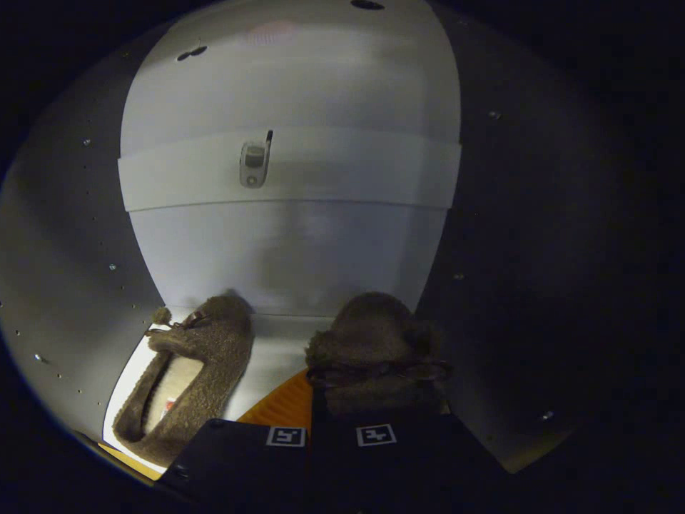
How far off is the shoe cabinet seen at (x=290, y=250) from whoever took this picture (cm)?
I'd say 21.9 centimeters.
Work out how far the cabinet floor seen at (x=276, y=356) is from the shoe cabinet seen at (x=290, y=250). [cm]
Roughly 12.6 centimeters.
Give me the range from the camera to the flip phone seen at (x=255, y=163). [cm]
Around 16.8 centimeters.
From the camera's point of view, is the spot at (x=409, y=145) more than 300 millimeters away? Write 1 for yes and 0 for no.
0
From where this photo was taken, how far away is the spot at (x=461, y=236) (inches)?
Looks like 7.0 inches.
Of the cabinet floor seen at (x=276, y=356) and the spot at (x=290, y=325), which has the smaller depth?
The cabinet floor seen at (x=276, y=356) is nearer.
